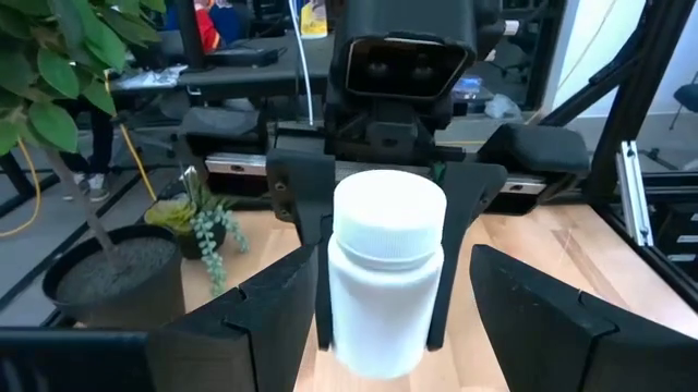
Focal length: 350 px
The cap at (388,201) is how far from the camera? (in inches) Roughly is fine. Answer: It's 4 inches away.
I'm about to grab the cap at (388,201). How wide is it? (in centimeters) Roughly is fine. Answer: 3 centimeters, roughly.
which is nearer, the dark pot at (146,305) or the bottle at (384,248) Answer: The bottle is nearer the lens.
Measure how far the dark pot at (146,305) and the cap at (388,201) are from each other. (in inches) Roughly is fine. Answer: Approximately 13 inches.
